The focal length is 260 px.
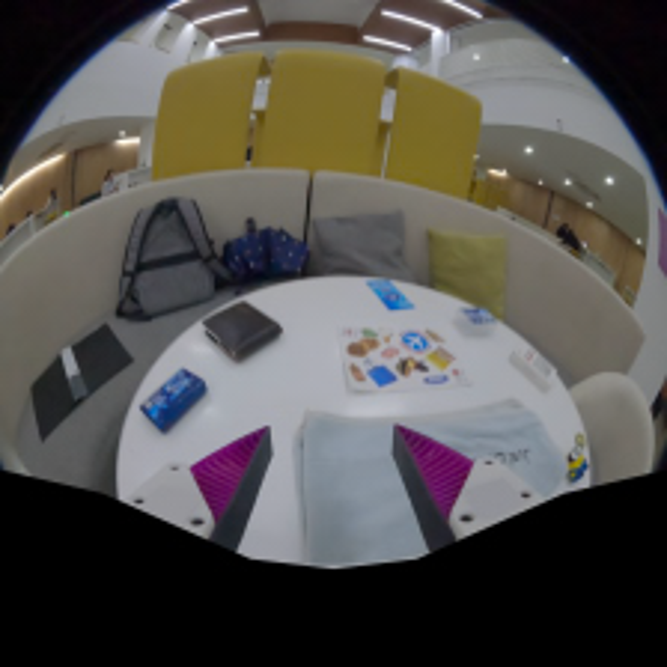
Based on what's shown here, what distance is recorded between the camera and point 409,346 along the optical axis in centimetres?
45.3

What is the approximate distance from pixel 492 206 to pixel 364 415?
10086mm

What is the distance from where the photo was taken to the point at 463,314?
506 mm

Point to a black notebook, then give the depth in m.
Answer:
[239,329], 0.405 m

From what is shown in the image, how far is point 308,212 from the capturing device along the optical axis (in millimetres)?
1139

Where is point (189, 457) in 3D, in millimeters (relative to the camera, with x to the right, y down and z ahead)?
(-170, 146, 245)

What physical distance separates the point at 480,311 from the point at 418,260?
750mm

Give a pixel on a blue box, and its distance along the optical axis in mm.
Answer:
(171,397), 280 mm

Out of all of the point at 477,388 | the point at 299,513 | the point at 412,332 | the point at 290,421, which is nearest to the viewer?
the point at 299,513

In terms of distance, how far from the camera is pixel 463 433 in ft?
0.998

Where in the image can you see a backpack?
(165, 257)

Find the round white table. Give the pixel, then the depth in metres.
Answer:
(314, 382), 0.368 metres

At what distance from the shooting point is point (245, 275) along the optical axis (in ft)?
3.151

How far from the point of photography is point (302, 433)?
0.991 ft

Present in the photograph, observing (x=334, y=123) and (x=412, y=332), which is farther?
(x=334, y=123)

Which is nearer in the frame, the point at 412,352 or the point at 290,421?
the point at 290,421

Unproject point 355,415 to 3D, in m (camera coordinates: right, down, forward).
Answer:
(0.029, 0.109, 0.331)

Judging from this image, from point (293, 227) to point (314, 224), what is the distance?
106mm

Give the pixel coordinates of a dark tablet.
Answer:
(81,376)

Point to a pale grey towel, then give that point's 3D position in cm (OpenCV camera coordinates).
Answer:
[346,477], at (1.5, 16.3, 25.9)

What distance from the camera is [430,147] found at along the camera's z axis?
1.055 metres

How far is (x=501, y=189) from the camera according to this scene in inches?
271.39

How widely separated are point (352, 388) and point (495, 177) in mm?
10594
